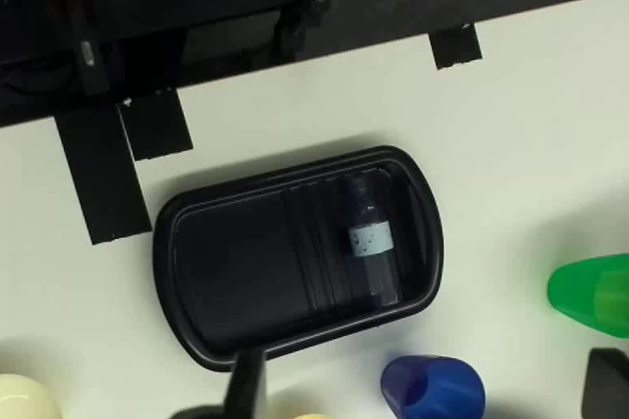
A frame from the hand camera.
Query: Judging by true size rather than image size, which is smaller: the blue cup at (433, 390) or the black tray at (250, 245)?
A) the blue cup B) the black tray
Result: A)
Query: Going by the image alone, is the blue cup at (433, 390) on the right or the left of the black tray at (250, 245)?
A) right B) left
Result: A)
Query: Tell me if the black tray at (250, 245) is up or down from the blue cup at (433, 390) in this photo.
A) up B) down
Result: A)
